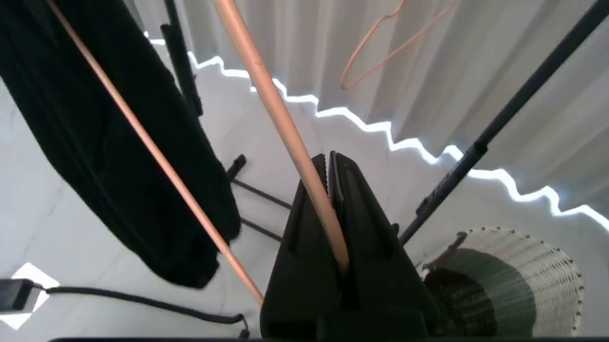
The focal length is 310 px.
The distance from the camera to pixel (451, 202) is 1.37 meters.
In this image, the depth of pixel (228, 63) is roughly 1.65 meters.
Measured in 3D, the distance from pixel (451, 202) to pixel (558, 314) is 0.66 meters.
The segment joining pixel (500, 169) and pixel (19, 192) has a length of 2.08 meters.
